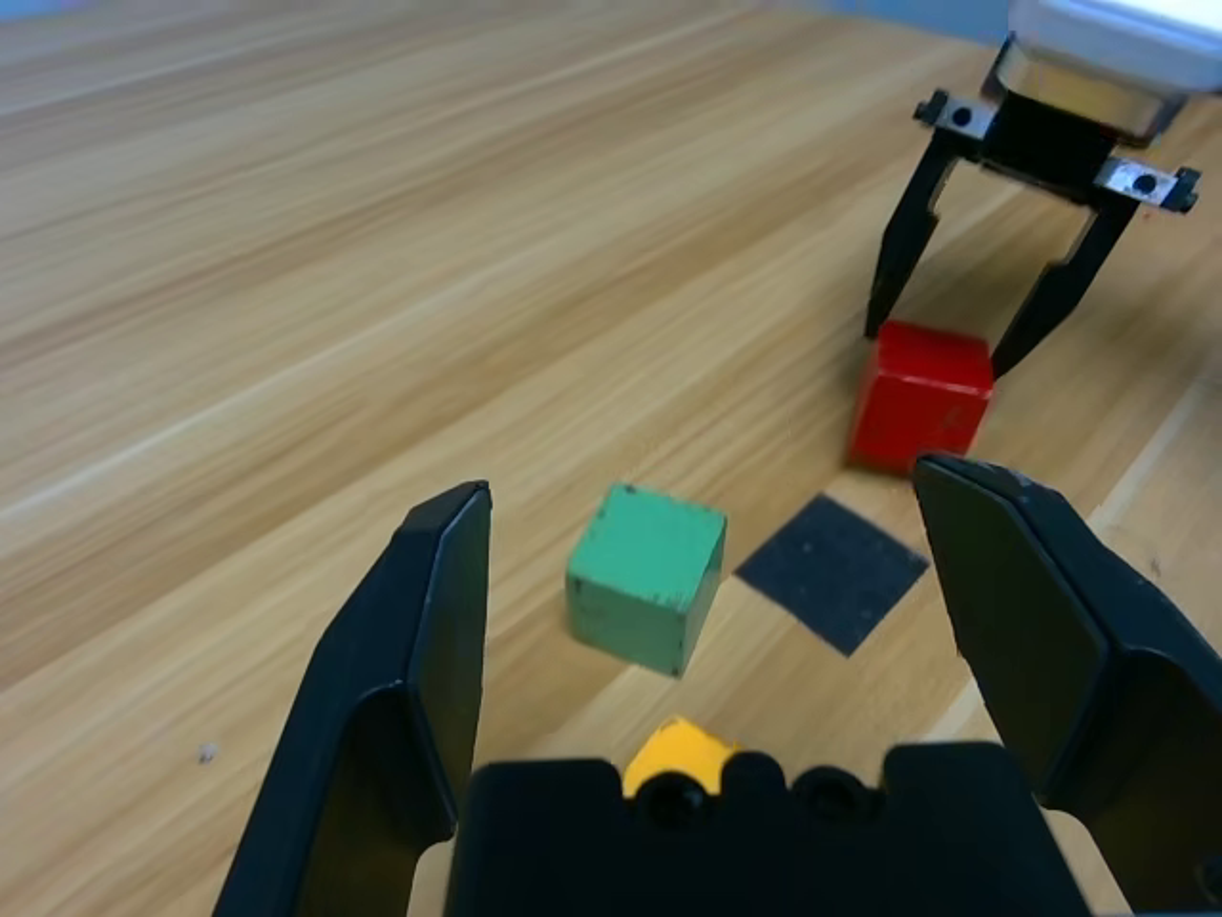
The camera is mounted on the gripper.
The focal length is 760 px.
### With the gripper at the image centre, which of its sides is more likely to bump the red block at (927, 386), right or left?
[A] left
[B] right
B

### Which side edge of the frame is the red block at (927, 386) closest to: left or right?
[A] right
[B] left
A

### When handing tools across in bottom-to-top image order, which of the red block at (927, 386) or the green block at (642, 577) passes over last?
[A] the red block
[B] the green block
A

